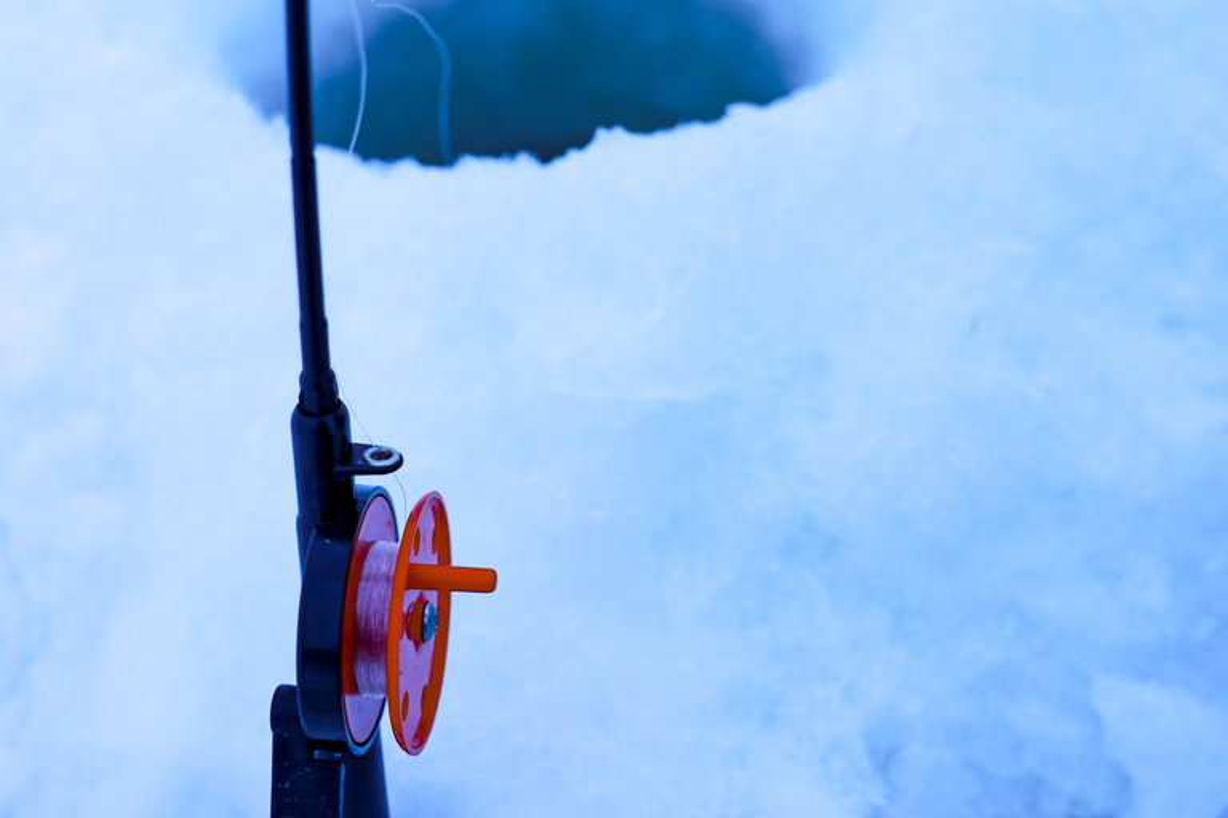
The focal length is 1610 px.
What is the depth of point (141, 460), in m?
0.530
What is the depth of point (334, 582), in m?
0.362
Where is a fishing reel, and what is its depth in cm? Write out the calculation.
Position in the image: (378, 623)
Endpoints: (352, 751), (426, 496)
Span in pixels = √((426 − 352)² + (751 − 496)²) = 266 px
Physical span ≈ 6.0 cm
Distance from the camera = focal length × physical span / span in pixels = 1610 × 6.0 / 266 = 36.3 cm
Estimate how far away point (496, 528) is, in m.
0.519
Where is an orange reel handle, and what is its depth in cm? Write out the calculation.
Position in the image: (451, 579)
Endpoints: (408, 575), (498, 582)
Span in pixels = √((498 − 408)² + (582 − 575)²) = 90 px
Physical span ≈ 2.0 cm
Distance from the camera = focal length × physical span / span in pixels = 1610 × 2.0 / 90 = 35.8 cm
